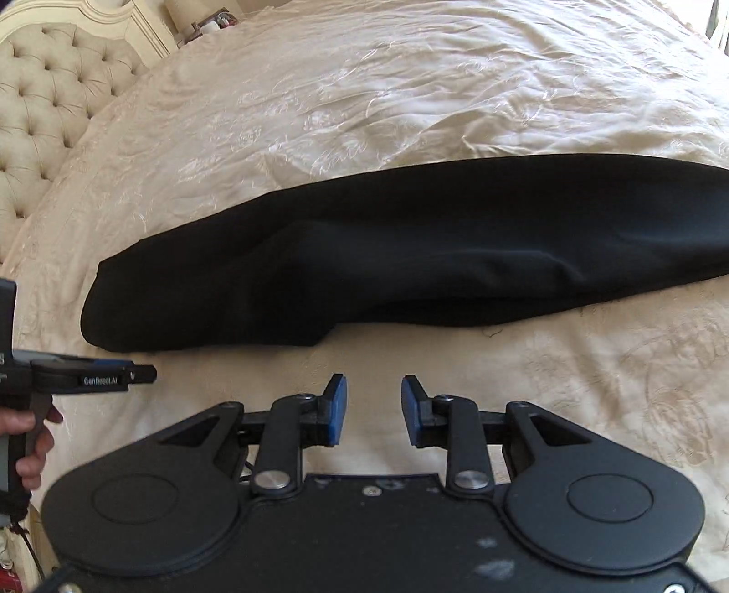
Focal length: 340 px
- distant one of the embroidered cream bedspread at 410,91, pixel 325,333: The embroidered cream bedspread at 410,91
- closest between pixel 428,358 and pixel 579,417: Pixel 579,417
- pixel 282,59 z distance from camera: 0.559 m
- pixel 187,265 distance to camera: 0.297 m
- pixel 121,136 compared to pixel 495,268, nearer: Pixel 495,268
